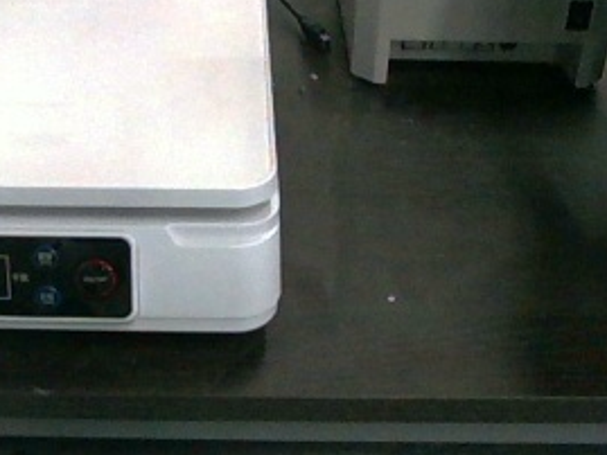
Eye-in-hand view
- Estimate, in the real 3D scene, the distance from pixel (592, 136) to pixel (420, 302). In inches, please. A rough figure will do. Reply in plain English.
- Measured point to point, pixel (592, 136) and pixel (420, 302) are 9 in apart.
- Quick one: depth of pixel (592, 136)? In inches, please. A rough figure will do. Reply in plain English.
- Relative to the camera, pixel (592, 136) sits at a depth of 24 in.
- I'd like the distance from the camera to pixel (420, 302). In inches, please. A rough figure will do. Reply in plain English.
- From the lens, pixel (420, 302) is about 18 in away.
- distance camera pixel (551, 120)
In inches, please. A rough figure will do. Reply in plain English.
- The image puts pixel (551, 120) at a depth of 24 in.
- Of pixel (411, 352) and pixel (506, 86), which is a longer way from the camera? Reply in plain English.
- Of the two, pixel (411, 352) and pixel (506, 86), the farther is pixel (506, 86).
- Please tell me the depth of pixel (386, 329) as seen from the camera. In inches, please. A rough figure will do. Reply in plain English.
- As far as I can tell, pixel (386, 329) is 17 in from the camera.
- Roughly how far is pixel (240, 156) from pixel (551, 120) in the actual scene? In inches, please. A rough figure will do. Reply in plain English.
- Taking depth into account, pixel (240, 156) and pixel (551, 120) are 12 in apart.
